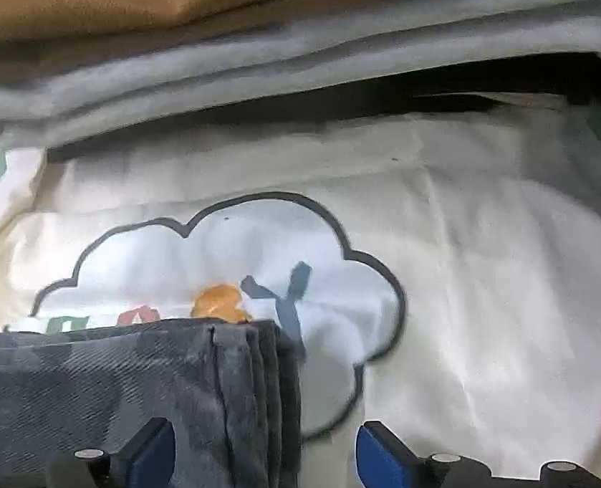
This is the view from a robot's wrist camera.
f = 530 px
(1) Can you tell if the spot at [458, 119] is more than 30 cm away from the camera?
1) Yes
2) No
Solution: 2) No
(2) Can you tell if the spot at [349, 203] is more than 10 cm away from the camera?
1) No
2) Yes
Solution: 2) Yes
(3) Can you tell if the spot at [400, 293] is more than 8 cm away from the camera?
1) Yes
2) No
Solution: 1) Yes
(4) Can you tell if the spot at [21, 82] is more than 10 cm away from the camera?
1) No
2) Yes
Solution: 2) Yes
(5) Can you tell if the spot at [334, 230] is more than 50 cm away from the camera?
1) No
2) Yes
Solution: 1) No
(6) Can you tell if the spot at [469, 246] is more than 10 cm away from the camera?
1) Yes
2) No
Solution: 1) Yes
